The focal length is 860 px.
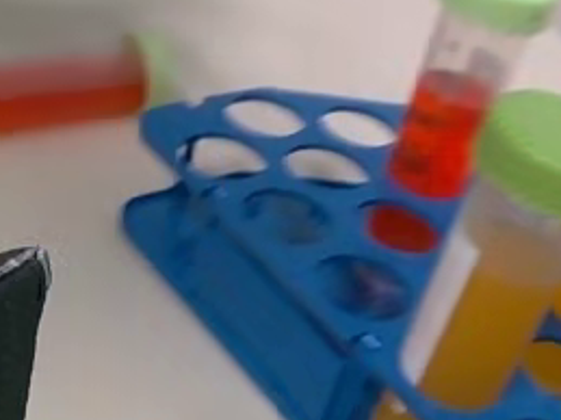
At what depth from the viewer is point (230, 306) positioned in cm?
26.3

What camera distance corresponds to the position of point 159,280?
0.291 m

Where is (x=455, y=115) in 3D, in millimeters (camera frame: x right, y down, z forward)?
(55, -30, 272)

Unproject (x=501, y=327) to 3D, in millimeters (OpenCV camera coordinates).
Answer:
(50, 27, 192)

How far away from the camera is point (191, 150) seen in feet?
0.913

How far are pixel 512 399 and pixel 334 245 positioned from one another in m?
0.067

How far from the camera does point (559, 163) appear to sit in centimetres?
16.7

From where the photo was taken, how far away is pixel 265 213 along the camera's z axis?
0.268 meters

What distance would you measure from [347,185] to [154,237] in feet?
0.227

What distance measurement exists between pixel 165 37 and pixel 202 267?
0.631 feet

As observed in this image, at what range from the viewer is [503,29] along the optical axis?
0.822 ft

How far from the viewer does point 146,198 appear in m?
0.312

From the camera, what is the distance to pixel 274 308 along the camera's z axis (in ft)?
0.814

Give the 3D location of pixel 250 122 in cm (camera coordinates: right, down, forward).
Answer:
(-1.3, -3.9, 38.0)

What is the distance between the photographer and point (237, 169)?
0.299 meters
